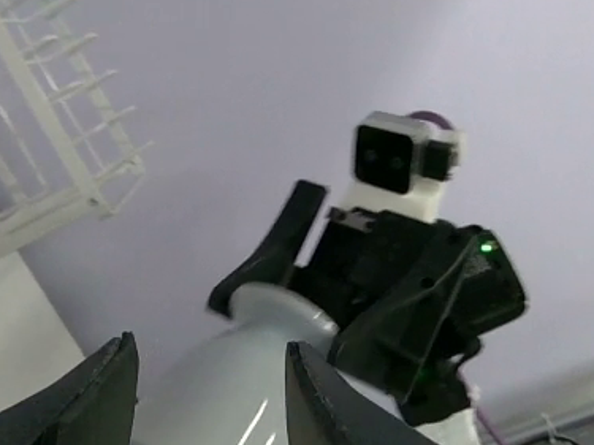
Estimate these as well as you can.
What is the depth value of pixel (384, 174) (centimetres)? 39.6 cm.
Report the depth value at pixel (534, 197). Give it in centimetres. 84.4 cm.
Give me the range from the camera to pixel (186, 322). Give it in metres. 0.865 m.
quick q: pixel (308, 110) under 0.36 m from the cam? No.
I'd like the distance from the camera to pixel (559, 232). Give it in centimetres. 86.0 cm.
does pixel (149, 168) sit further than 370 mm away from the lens Yes.
